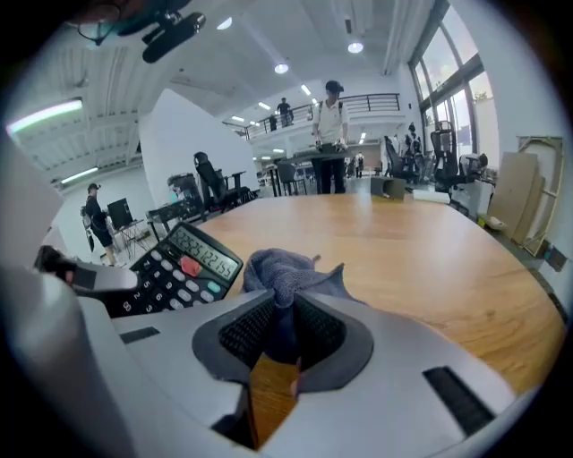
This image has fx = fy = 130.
(1) Which is closer: point <329, 250>, point <208, 229>?
Solution: Point <329, 250>.
(2) Which of point <397, 160> or point <275, 166> is the shorter distance from the camera?
Solution: Point <397, 160>.
(3) Which one's further back, point <287, 215> or point <319, 218>?
Solution: Point <287, 215>.
(4) Could you estimate how far point <336, 226> is from the camera?
Solution: 0.334 meters.
(5) How far off is point <208, 229> from point <275, 166>?
Solution: 2.743 meters.
(6) Point <336, 226> and point <397, 160>: distance?
Solution: 2.855 meters.
